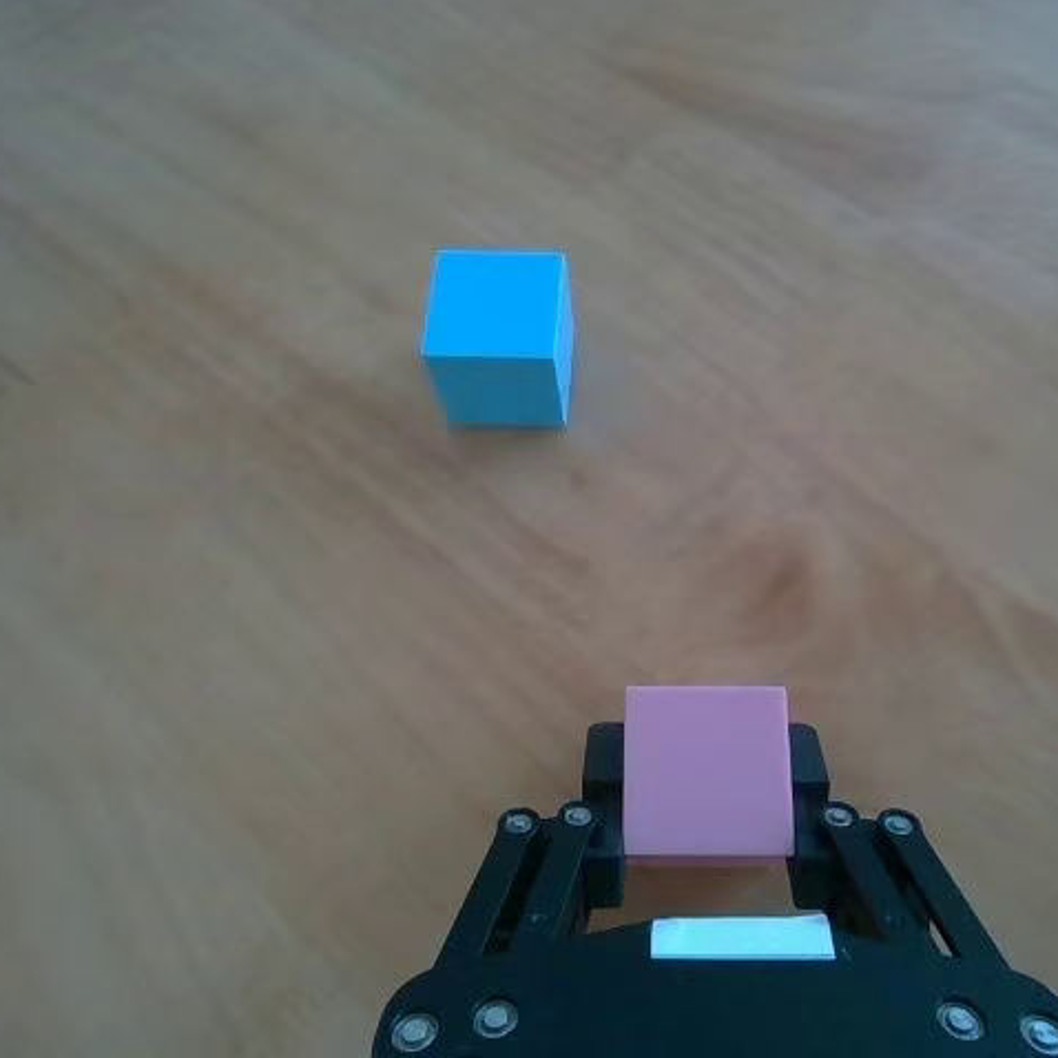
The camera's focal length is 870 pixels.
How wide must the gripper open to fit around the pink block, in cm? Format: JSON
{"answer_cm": 2.9}
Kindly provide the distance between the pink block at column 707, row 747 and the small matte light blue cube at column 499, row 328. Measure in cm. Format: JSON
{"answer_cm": 10.3}
